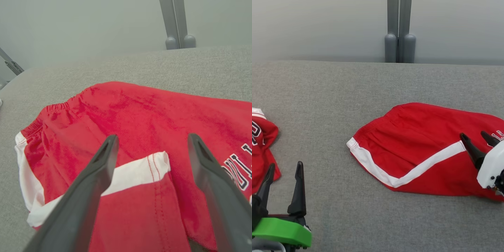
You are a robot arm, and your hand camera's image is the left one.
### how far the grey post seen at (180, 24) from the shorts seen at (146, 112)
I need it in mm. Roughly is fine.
497 millimeters.

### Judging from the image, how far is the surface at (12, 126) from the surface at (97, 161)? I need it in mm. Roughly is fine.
334 millimeters.

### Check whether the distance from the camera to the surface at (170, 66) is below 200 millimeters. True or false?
False.

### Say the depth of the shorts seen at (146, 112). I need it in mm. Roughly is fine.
193 millimeters.

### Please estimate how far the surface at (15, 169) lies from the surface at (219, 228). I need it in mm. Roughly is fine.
298 millimeters.

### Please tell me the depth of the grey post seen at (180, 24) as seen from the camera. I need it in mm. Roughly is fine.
542 millimeters.

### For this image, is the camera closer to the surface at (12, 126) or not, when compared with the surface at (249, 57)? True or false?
False.

